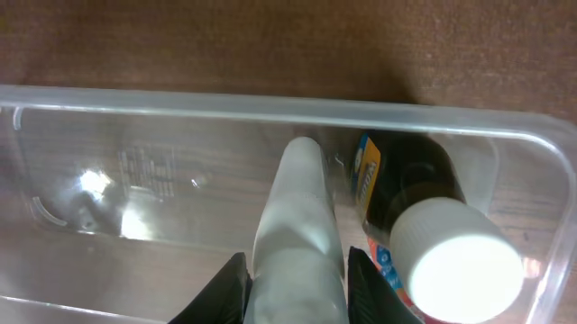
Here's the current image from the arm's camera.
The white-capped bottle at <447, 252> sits 0.048 meters from the gripper's fingertips.
